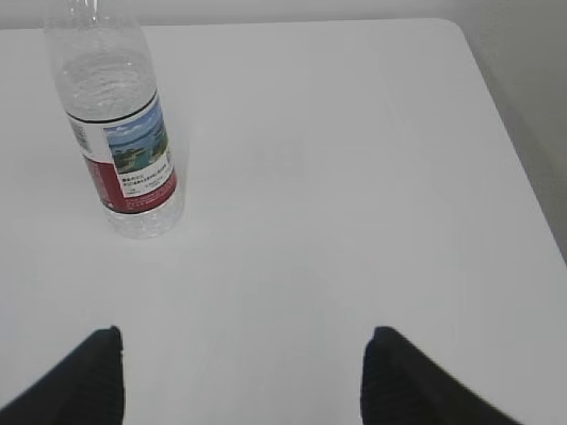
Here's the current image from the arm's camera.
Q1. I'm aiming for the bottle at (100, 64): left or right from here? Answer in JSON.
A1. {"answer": "left"}

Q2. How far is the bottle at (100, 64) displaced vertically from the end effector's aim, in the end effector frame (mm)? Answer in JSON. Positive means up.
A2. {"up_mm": 37}

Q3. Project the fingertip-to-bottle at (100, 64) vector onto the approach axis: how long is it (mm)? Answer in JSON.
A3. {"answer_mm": 234}

